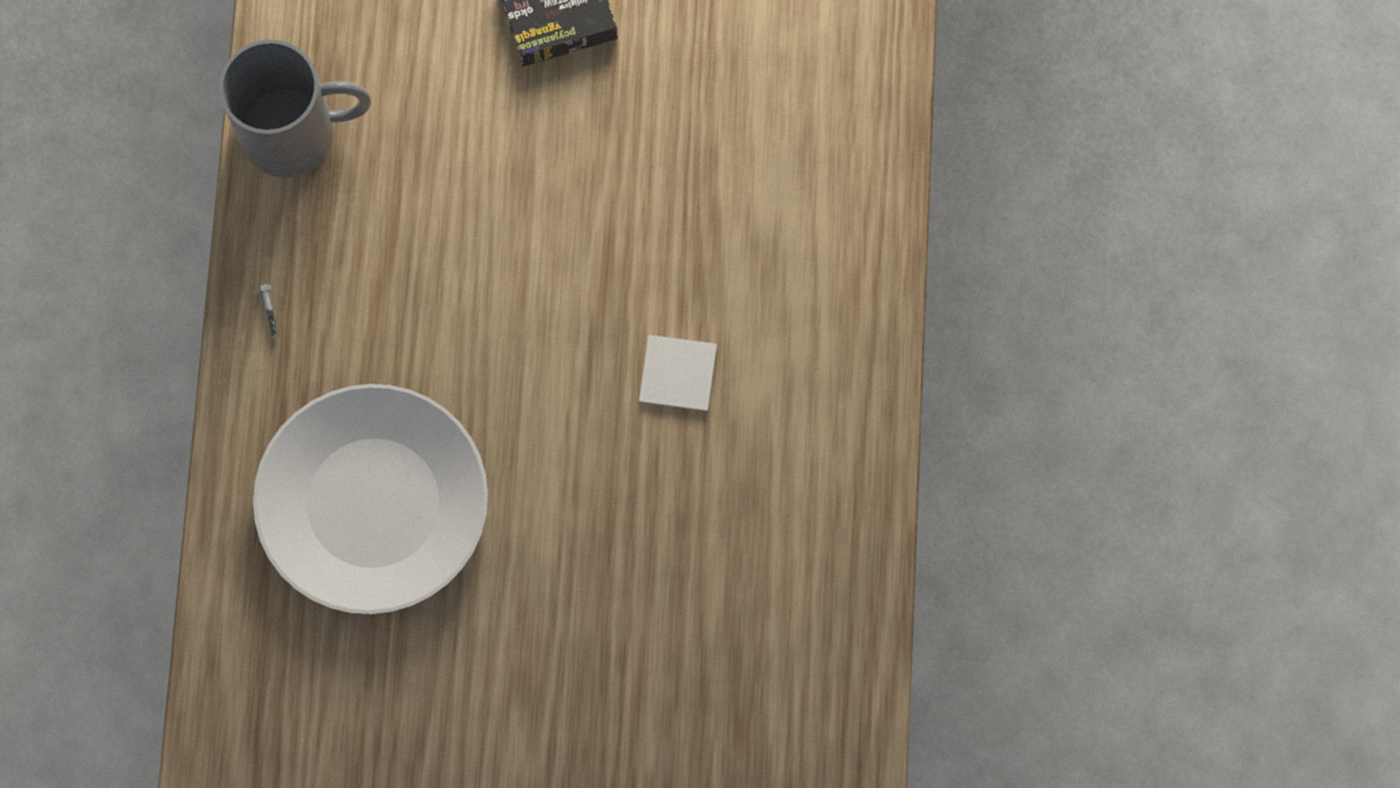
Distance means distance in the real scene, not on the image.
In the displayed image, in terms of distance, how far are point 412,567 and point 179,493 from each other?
0.804 metres

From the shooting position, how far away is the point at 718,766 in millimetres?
2328

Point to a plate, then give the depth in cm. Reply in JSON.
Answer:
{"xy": [370, 498], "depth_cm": 237.1}

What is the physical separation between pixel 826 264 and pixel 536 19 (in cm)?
31.6

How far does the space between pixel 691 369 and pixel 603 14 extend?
30.9 centimetres

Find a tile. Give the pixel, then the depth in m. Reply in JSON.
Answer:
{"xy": [677, 373], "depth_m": 2.396}

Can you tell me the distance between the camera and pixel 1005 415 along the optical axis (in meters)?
3.120

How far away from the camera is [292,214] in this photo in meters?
2.431

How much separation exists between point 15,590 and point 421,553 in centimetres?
86.5

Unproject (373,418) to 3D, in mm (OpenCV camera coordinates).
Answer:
(-264, 20, 2380)

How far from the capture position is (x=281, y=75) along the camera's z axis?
241.8 cm

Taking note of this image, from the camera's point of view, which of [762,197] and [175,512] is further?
[175,512]

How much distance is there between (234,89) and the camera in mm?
2381

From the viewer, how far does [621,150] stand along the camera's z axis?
2.446 m

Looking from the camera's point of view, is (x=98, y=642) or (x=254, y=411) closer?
(x=254, y=411)

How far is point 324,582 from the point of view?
92.27 inches

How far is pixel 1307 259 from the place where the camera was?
3.163 meters

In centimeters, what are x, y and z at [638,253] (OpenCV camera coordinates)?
(-5.1, -11.6, 242.5)
